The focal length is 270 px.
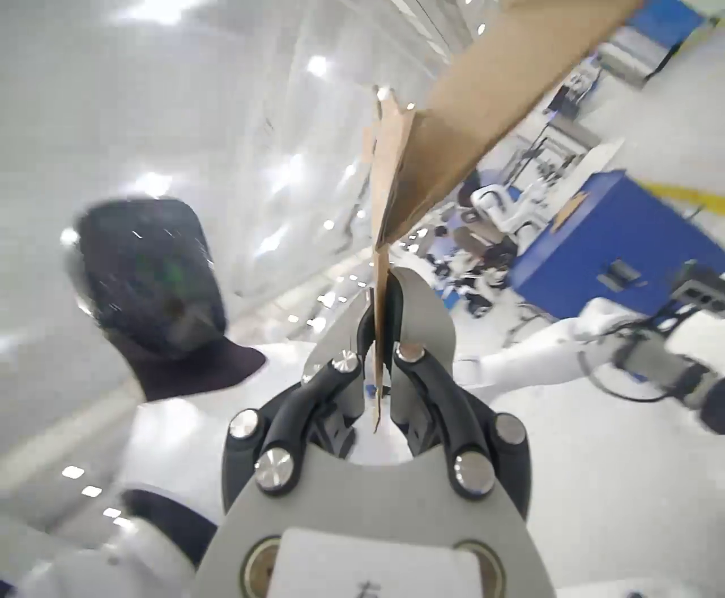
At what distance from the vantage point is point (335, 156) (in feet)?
16.190

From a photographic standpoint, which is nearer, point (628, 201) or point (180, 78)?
point (628, 201)

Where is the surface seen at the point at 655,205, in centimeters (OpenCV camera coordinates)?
(104.2, -31.9, 96.9)

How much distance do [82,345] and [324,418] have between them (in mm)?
4562

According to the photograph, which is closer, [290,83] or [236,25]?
[236,25]

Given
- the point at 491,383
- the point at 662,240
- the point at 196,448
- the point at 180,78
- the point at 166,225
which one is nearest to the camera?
the point at 196,448

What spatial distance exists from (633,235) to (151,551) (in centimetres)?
151.6

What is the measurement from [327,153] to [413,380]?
5365 mm

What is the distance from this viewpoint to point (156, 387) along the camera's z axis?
13.23 inches

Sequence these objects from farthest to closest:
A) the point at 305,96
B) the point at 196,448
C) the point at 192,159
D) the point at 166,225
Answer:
the point at 305,96 → the point at 192,159 → the point at 166,225 → the point at 196,448

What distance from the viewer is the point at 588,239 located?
3.622ft

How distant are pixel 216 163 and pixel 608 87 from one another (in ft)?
22.834

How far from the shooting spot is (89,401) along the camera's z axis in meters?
3.301

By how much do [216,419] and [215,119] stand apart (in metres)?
4.076

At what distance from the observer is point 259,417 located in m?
0.074

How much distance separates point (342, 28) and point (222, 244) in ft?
11.968

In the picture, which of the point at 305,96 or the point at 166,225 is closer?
the point at 166,225

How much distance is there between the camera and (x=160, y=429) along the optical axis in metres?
0.298

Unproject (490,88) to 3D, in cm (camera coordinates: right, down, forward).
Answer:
(3.4, -6.0, 7.8)

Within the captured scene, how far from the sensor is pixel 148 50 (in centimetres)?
239.1

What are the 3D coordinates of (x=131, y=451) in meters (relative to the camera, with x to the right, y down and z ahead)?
(-0.276, 0.182, 0.284)

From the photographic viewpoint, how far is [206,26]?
261.9 cm

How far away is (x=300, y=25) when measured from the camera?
10.819ft
